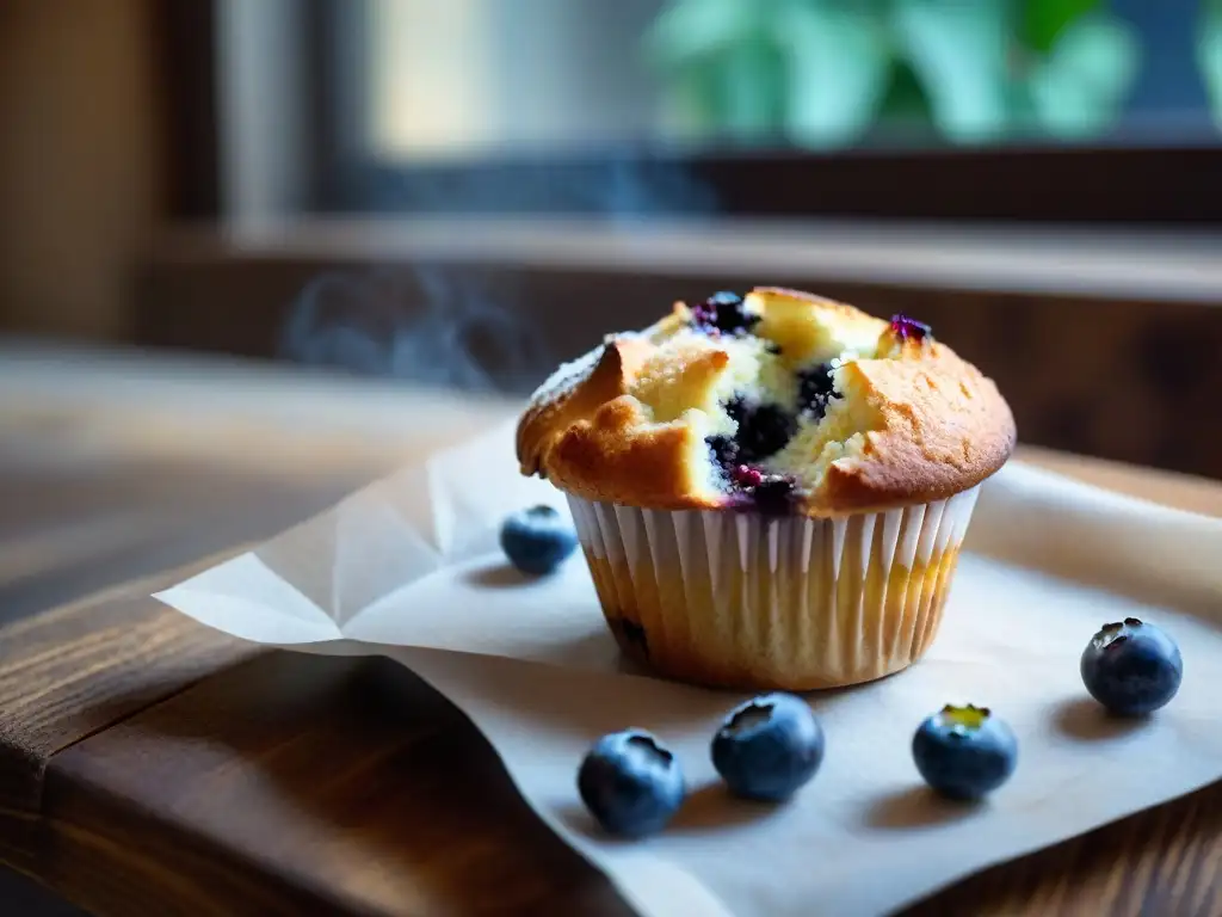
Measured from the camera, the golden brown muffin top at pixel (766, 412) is 28.7cm away.
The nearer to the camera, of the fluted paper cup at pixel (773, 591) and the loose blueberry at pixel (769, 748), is the loose blueberry.
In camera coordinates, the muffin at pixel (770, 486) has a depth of 27.0cm.
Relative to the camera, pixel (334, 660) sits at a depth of 28.4cm.
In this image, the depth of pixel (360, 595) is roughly 30.1cm.
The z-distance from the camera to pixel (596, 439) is 27.8cm.
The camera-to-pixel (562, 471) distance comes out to 28.1cm.
